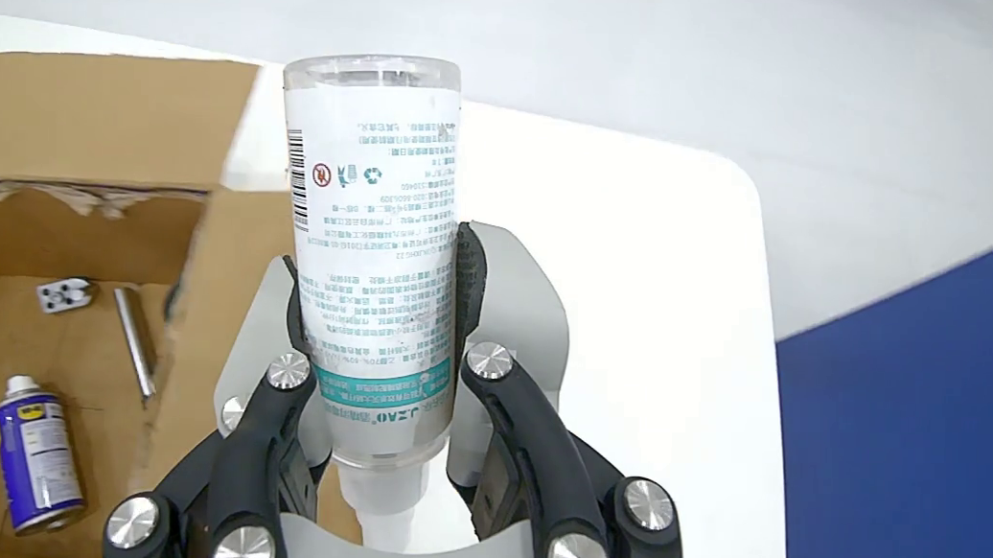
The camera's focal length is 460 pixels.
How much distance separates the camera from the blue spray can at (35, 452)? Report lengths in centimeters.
32.2 cm, roughly.
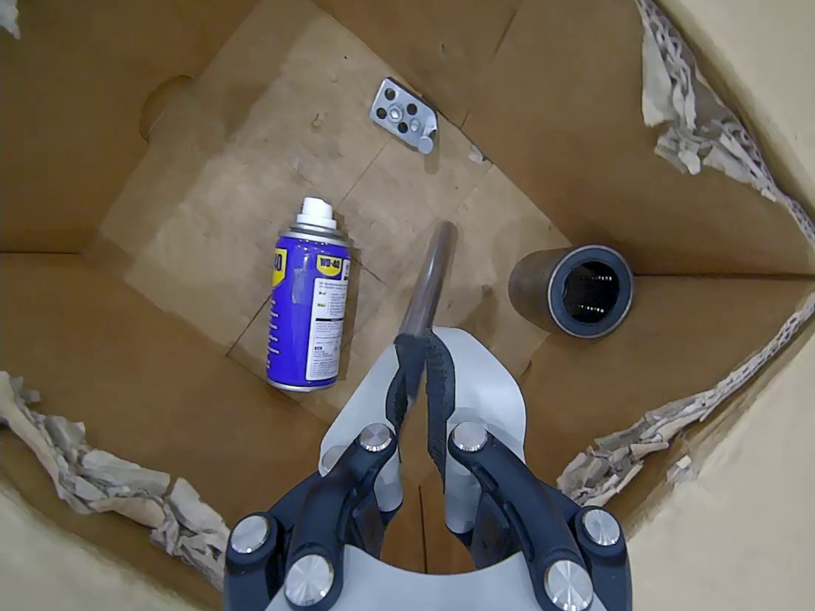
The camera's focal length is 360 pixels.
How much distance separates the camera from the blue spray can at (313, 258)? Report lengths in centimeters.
20.6 cm, roughly.
